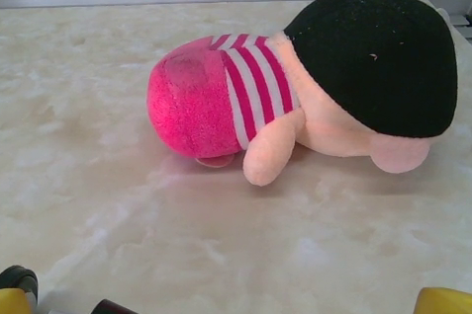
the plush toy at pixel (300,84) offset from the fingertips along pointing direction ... 6 inches
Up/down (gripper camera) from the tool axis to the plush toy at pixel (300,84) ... up
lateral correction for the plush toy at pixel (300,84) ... right
